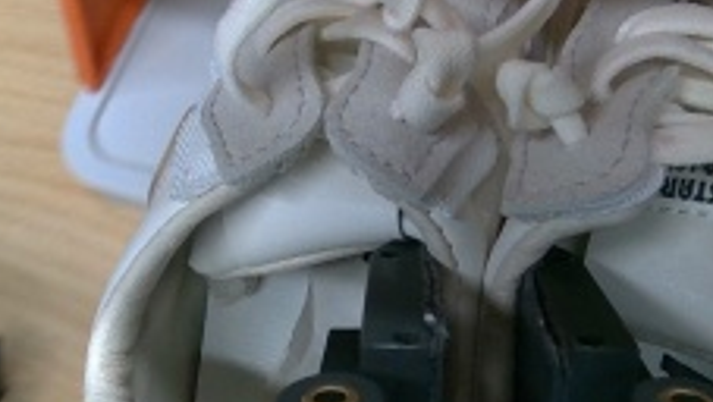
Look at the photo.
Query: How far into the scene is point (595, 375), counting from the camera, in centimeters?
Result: Depth: 7 cm.
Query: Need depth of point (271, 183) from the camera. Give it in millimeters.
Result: Looks like 106 mm.
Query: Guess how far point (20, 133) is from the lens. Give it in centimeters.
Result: I'd estimate 24 cm.
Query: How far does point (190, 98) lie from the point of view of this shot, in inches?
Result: Estimated at 9 in.
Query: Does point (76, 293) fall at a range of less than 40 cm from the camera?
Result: yes
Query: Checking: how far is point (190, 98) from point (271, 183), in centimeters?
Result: ~12 cm
